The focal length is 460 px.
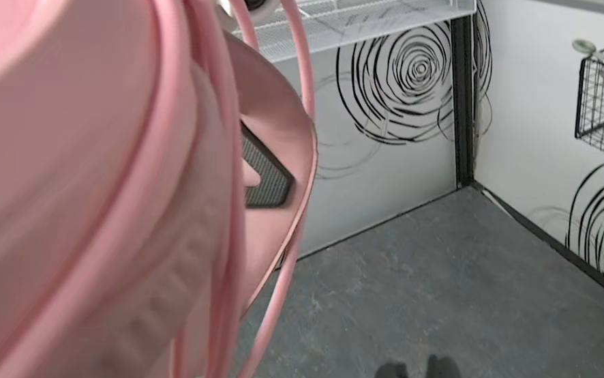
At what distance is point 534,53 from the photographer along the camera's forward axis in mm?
696

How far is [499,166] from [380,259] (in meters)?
0.315

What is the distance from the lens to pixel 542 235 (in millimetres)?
778

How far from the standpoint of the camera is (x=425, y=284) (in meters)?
0.732

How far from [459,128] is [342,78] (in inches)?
11.47

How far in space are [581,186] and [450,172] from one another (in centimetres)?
31.9

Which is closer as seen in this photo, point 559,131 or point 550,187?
point 559,131

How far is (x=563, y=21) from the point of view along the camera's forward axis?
61.2 centimetres

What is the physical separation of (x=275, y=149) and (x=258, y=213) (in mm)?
32

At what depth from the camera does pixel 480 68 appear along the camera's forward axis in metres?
0.852

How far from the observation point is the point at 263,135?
0.770ft

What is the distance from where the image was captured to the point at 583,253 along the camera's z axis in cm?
71.8

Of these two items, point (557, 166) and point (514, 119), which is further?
point (514, 119)

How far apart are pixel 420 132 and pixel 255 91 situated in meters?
0.746

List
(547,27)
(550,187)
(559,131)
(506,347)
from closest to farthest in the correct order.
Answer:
(506,347) < (547,27) < (559,131) < (550,187)

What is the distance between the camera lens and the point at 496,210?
0.837m

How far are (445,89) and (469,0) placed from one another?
21.1 centimetres

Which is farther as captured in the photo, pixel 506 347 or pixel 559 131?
pixel 559 131

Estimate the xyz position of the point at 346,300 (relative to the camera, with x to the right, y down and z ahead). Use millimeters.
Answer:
(77, 160, 750)

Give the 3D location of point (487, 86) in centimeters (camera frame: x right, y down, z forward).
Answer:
(37.3, -19.2, 85.5)

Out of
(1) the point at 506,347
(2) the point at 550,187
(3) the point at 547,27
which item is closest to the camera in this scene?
(1) the point at 506,347

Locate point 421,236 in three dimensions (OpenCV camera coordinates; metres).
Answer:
(0.221, 0.080, 0.824)

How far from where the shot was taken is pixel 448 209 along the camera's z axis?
86.8cm
